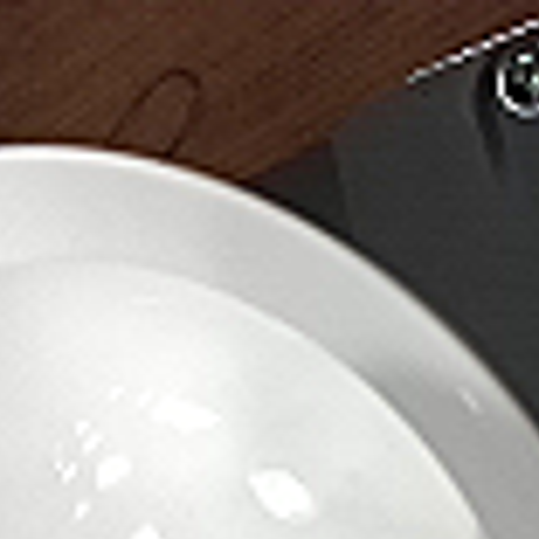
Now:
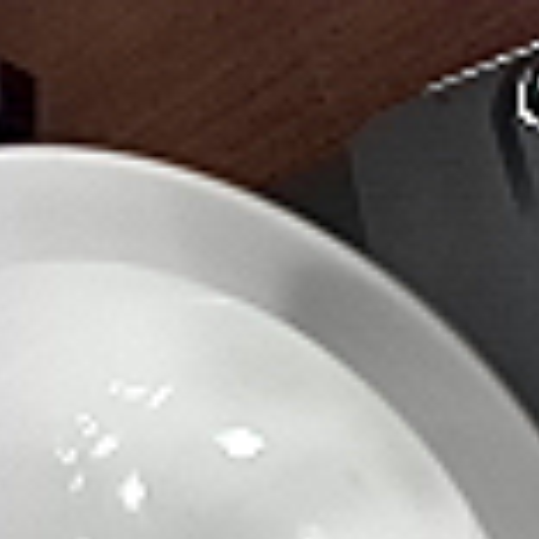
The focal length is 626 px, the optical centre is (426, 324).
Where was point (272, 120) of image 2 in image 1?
[256, 95]
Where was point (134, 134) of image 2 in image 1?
[118, 115]
